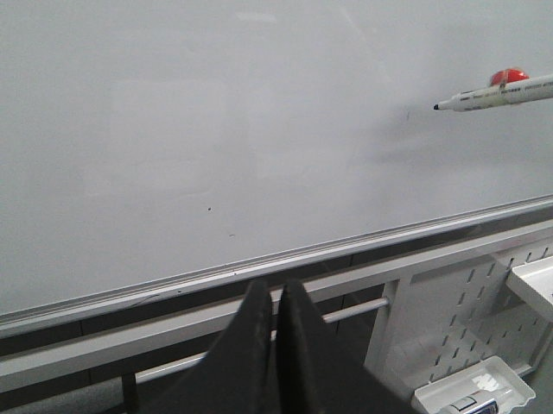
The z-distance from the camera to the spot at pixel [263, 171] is 34.1 cm.
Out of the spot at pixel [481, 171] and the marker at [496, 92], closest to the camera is the marker at [496, 92].
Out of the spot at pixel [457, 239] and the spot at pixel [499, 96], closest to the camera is the spot at pixel [499, 96].
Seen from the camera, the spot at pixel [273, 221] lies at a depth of 37.1 cm.
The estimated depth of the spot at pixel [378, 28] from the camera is 32.6 cm.
